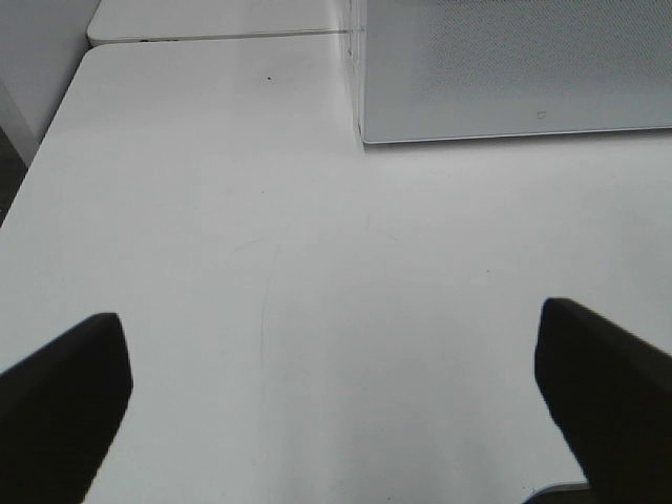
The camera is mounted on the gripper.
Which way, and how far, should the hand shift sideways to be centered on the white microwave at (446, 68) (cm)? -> Right by 10.7 centimeters.
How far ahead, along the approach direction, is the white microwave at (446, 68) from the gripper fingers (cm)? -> 38.7 centimeters.
